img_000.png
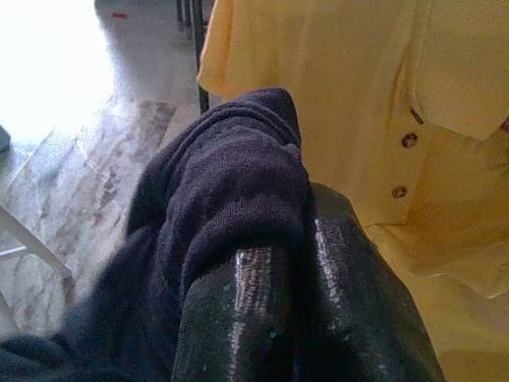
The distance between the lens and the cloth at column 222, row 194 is 69 mm.
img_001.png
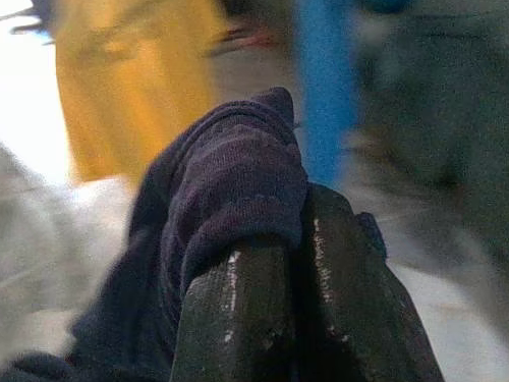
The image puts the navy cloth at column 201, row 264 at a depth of 67 mm.
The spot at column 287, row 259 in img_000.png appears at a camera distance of 64 mm.
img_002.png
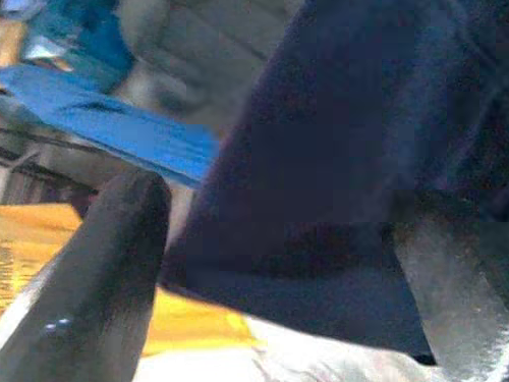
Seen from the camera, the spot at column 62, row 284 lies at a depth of 61 mm.
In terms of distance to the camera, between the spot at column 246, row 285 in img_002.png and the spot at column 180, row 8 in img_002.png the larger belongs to the spot at column 180, row 8 in img_002.png.
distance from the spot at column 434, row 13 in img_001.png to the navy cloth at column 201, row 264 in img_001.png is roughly 904 mm
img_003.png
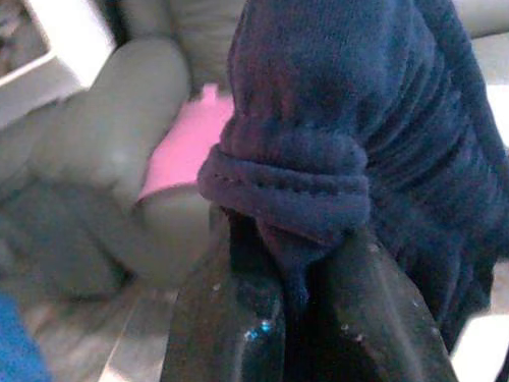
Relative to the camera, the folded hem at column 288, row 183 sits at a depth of 66 mm.
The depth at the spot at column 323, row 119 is 69 mm.
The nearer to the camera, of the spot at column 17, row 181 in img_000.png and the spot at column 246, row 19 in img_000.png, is the spot at column 246, row 19 in img_000.png.
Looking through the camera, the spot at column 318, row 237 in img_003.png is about 65 mm away.
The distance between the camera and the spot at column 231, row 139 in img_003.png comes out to 76 mm.
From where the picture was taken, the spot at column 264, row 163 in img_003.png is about 70 mm away.
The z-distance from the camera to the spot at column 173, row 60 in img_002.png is 996 mm.
